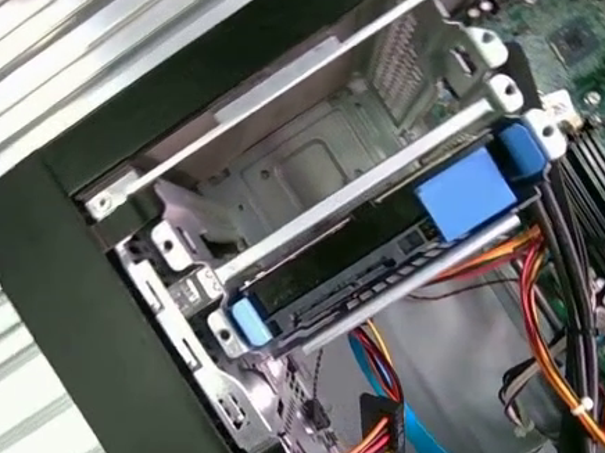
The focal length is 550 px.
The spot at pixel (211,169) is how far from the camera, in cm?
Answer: 30.8 centimetres
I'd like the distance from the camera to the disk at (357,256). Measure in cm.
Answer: 18.5 centimetres
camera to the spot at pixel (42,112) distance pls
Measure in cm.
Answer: 34.7 centimetres
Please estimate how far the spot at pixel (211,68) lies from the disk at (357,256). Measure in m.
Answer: 0.076 metres
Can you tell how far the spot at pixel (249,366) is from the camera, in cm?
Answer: 21.6 centimetres
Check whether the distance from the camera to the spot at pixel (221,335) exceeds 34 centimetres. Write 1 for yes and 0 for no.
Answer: 0
